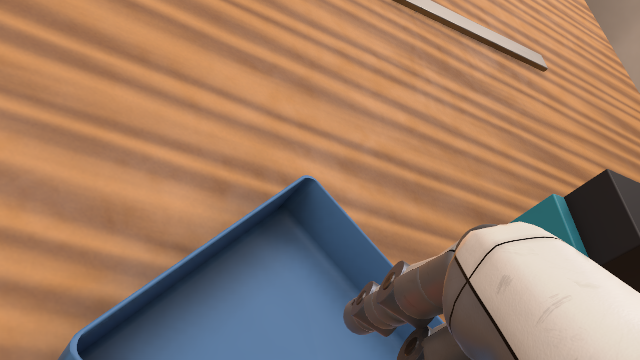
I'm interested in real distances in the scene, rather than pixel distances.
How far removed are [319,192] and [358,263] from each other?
6.3 cm

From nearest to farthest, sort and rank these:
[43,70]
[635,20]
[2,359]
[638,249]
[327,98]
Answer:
[2,359] → [43,70] → [638,249] → [327,98] → [635,20]

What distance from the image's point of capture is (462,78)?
801mm

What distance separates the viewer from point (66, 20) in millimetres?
463

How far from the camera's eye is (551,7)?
4.052 feet

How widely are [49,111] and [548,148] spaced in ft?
2.18

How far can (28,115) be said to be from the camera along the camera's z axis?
0.40m

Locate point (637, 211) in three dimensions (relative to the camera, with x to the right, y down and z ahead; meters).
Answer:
(0.280, 0.028, 0.511)

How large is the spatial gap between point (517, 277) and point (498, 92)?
30.53 inches

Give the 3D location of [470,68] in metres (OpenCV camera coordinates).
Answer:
(0.217, -0.160, 0.834)

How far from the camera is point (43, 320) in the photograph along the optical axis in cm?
32.7

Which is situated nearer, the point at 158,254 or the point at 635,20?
the point at 158,254

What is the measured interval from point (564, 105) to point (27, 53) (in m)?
0.81

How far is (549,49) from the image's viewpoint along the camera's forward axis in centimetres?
107.3

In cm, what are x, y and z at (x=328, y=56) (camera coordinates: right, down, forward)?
(0.9, -13.7, 64.5)

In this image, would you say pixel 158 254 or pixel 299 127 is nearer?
pixel 158 254

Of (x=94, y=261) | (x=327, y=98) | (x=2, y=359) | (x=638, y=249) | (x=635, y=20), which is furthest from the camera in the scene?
(x=635, y=20)

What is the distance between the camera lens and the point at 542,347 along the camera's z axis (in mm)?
94

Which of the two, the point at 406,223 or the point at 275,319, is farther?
the point at 406,223

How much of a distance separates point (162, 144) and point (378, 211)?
0.21 m

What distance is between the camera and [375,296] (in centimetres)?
18.9

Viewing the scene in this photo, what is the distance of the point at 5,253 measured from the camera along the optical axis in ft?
1.10

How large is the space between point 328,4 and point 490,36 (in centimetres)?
33.3
